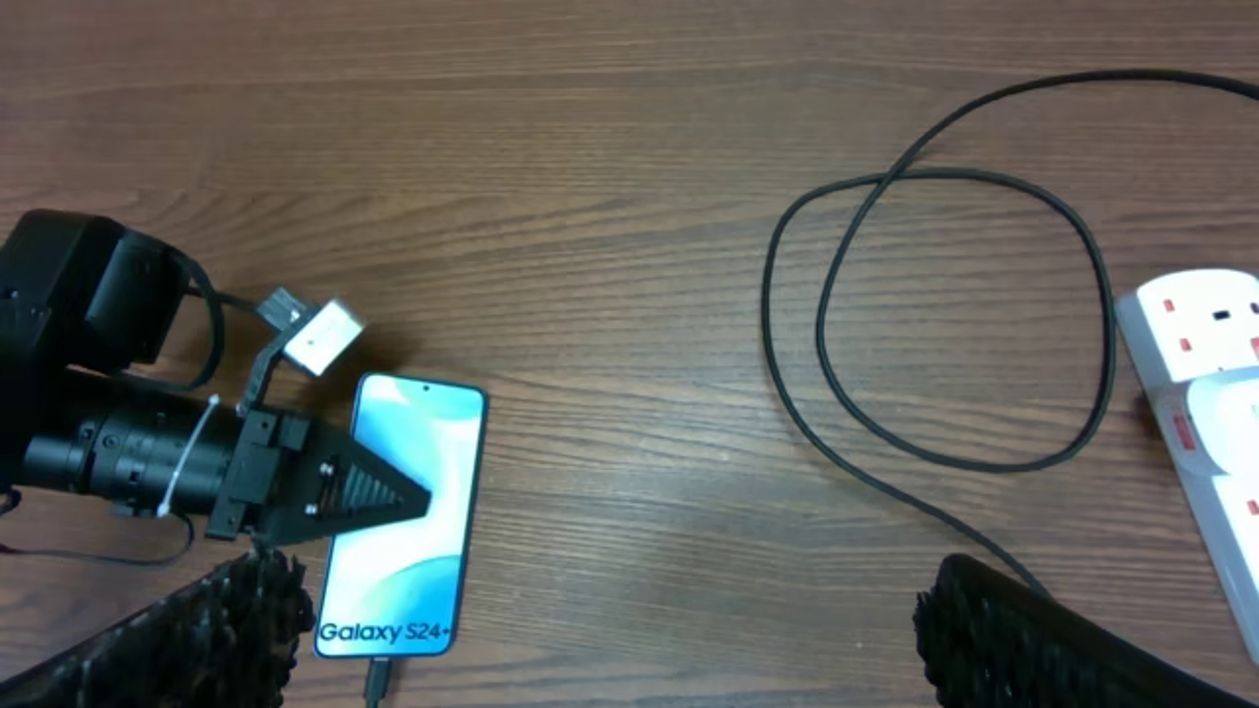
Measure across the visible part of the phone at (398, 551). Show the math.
Real size: about 15.9 cm
Endpoints: (382, 656), (426, 382)
Apparent size = sqrt((426 - 382)^2 + (656 - 382)^2) = 278 px
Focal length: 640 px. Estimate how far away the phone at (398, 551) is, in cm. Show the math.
Depth = focal length * real size / apparent size = 640 * 15.9 / 278 = 36.6 cm
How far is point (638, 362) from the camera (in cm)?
39.7
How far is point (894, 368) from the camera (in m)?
0.377
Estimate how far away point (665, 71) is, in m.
0.437
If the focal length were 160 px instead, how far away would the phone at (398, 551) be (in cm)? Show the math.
Depth = focal length * real size / apparent size = 160 * 15.9 / 278 = 9.2 cm
